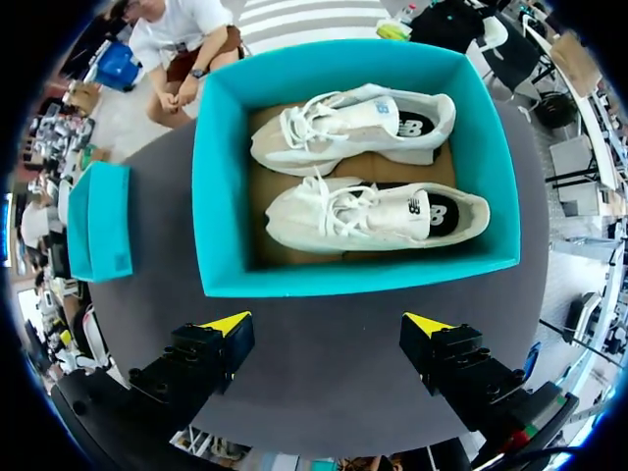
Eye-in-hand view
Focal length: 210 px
From the viewpoint of this photo, pixel <362, 361> is 33.3 centimetres away.
The real-world distance between pixel <362, 361> and pixel <313, 412> is approximately 19.7 centimetres.
The distance from pixel <489, 244> to pixel <210, 157> is 38.6 centimetres.
Seen from the camera, pixel <313, 412> lies at a depth of 35.4 centimetres.
The additional distance from the camera to pixel <339, 349>, beyond pixel <329, 193>, is 11.1 centimetres.
In camera coordinates, pixel <407, 290> has a depth of 31.7 centimetres.
Seen from the camera, pixel <210, 157> lies at a depth of 21.2 centimetres.
